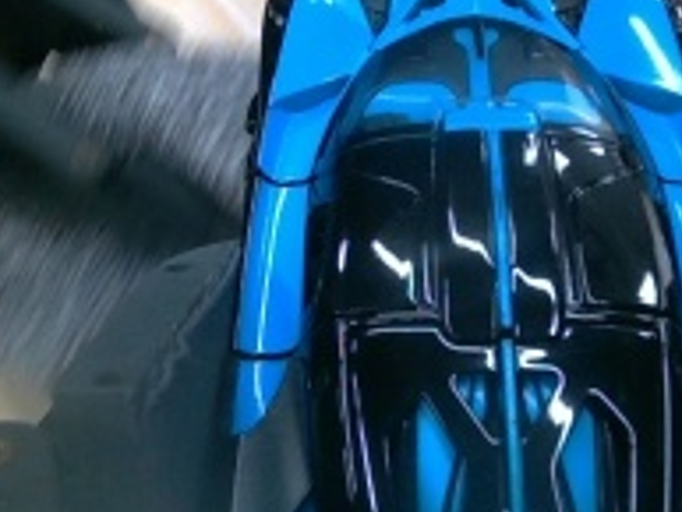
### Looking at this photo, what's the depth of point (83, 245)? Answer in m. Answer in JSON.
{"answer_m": 0.163}

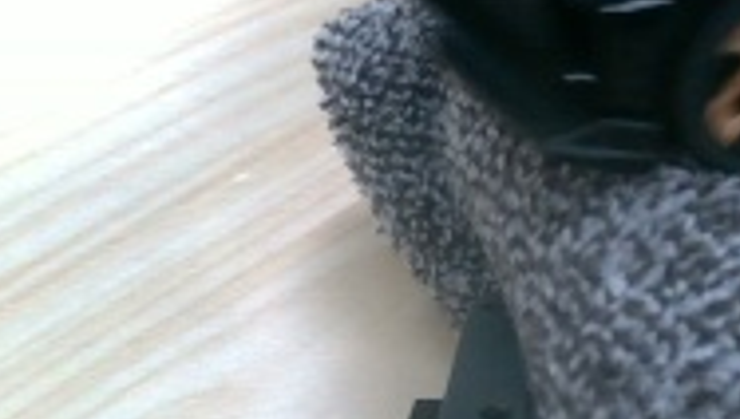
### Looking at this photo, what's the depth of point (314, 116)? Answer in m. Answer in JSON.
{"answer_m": 0.164}

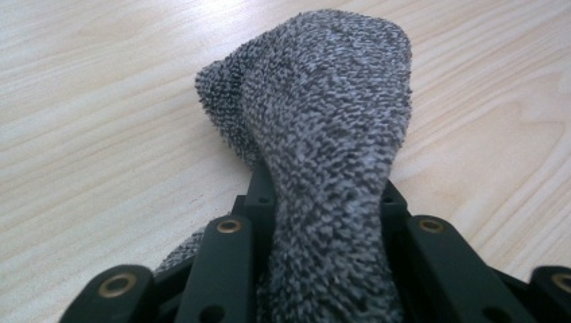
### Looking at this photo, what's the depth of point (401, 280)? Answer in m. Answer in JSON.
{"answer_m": 0.067}

